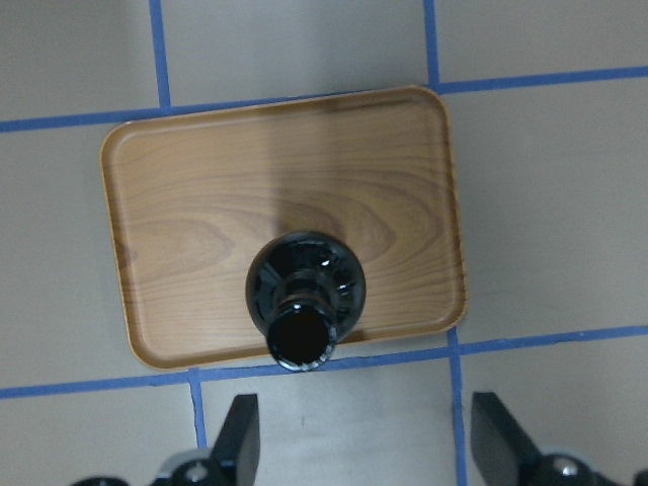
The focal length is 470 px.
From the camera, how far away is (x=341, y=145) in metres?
0.424

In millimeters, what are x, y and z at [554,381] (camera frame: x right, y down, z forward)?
(217, 134, 450)

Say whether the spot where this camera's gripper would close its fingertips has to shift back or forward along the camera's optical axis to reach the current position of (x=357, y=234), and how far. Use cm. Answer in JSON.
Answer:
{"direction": "forward", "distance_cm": 26.9}

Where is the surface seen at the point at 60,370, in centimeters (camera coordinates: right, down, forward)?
(-24.8, 11.8, 43.1)

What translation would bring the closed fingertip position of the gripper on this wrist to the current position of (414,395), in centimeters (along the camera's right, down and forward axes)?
(7.0, 8.7, 28.4)

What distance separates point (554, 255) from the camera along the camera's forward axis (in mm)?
441

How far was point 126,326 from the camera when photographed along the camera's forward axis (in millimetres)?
423

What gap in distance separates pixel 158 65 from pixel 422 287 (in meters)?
0.311

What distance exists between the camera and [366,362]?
0.441 metres

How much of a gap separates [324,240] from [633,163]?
33.1 cm

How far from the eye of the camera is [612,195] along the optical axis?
1.442 feet

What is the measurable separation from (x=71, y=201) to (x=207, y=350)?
0.182 metres

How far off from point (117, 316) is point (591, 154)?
0.464 m

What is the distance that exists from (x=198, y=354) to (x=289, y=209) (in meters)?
0.159

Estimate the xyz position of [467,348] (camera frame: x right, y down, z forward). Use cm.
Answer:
(13.1, 10.1, 44.4)

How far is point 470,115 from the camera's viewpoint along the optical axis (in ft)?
1.408

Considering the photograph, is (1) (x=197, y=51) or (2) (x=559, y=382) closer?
(1) (x=197, y=51)

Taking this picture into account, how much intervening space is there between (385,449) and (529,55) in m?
0.391

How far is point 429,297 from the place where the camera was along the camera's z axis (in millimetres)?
435

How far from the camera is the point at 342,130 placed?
0.423 m

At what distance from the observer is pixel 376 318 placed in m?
0.435

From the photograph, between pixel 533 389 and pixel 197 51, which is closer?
pixel 197 51

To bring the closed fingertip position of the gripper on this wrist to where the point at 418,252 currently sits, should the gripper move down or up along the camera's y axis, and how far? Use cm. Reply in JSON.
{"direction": "up", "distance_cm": 4.9}

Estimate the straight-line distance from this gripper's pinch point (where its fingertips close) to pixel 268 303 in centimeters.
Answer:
14.0
